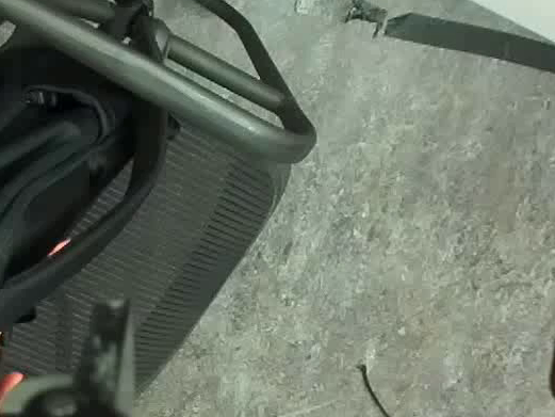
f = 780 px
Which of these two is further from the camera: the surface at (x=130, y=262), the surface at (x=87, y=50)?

the surface at (x=130, y=262)

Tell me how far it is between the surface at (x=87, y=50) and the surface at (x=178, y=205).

0.4 m

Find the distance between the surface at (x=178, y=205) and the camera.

0.9 m

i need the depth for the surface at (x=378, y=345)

1.7 m

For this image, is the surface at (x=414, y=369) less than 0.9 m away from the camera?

no

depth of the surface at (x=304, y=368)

1.7 m

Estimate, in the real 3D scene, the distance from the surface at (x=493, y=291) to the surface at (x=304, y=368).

0.4 m

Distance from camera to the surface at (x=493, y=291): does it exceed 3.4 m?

no

